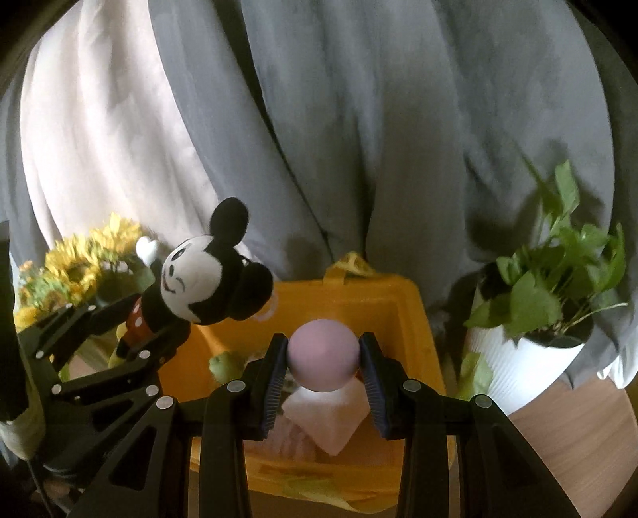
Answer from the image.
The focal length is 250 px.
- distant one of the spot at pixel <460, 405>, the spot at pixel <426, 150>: the spot at pixel <426, 150>
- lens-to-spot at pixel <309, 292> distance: 242 millimeters
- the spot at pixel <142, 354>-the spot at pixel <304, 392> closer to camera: the spot at pixel <142, 354>
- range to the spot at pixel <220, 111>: 183 millimeters
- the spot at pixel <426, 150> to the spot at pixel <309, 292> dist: 170 millimeters
